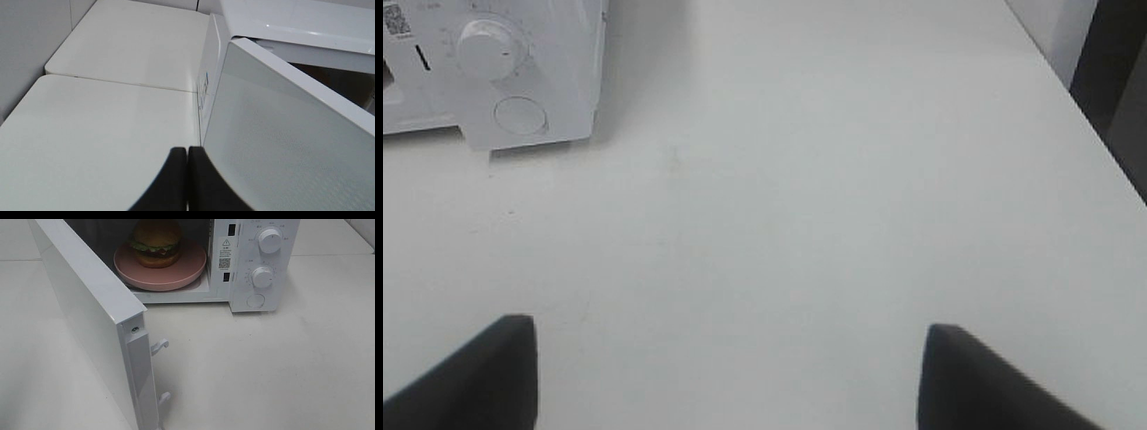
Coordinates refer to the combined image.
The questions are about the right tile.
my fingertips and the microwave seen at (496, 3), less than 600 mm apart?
yes
